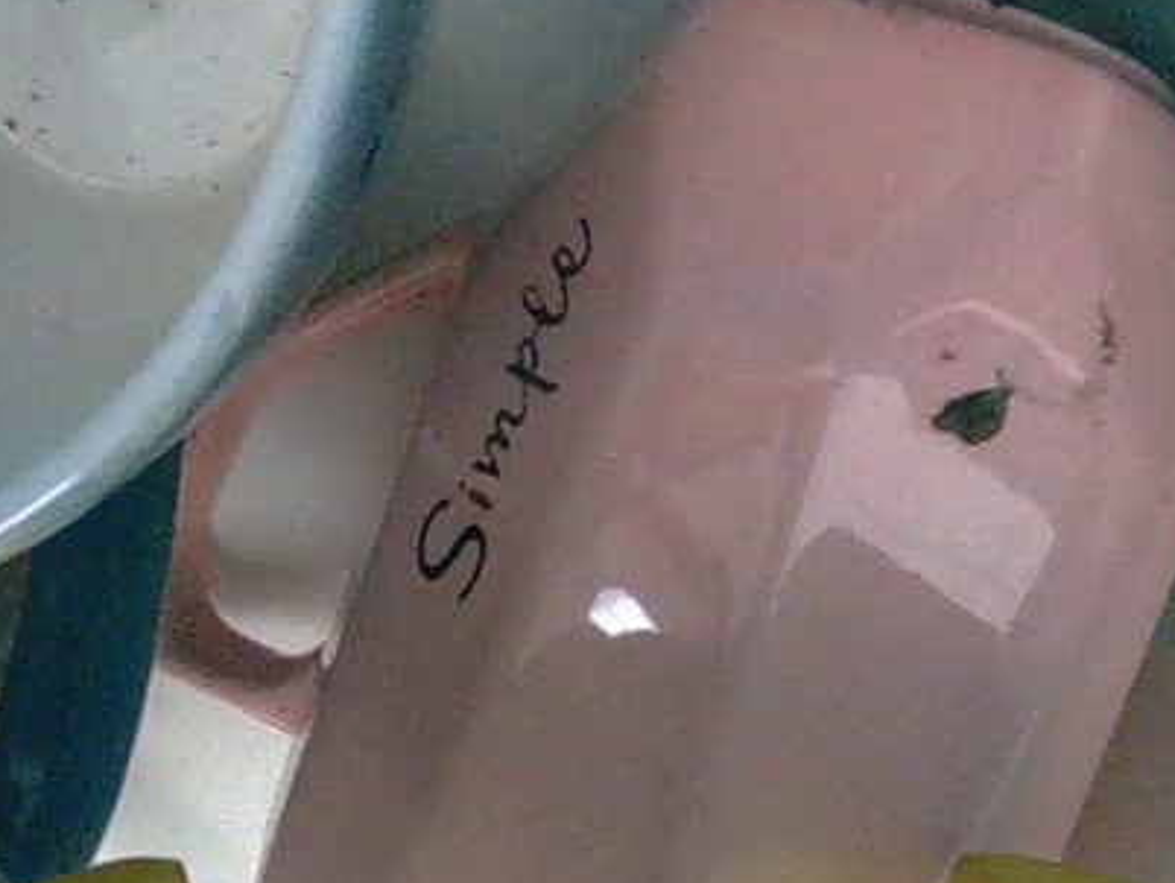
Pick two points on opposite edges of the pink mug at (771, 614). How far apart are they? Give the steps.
True size ≈ 6.7 cm
Edges: (402, 464), (1100, 749)
Size in pixels = √((1100 − 402)² + (749 − 464)²) = 754 px
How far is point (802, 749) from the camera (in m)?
0.090
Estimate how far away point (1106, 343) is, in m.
0.087
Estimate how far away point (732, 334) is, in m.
0.087
